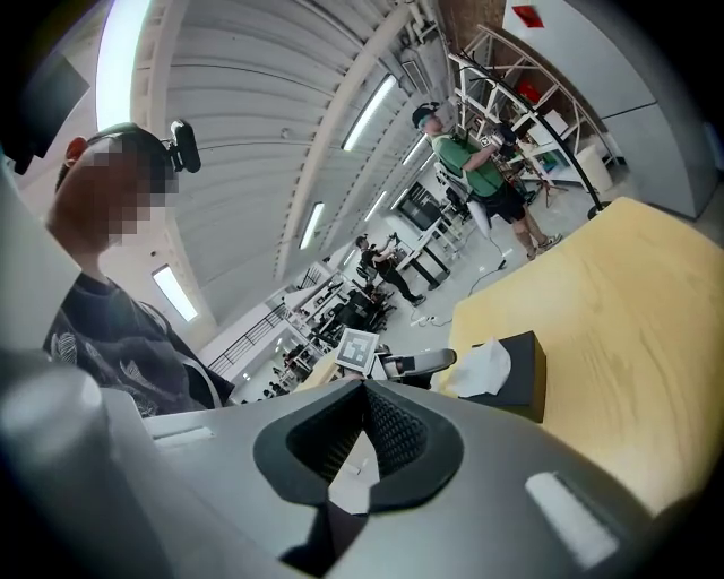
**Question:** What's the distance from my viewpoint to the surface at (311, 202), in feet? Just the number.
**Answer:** 10.0

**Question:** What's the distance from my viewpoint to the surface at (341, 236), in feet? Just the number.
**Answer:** 14.3

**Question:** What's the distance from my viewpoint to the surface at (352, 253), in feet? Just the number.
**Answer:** 14.8

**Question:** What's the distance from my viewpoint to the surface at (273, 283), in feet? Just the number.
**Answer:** 13.3

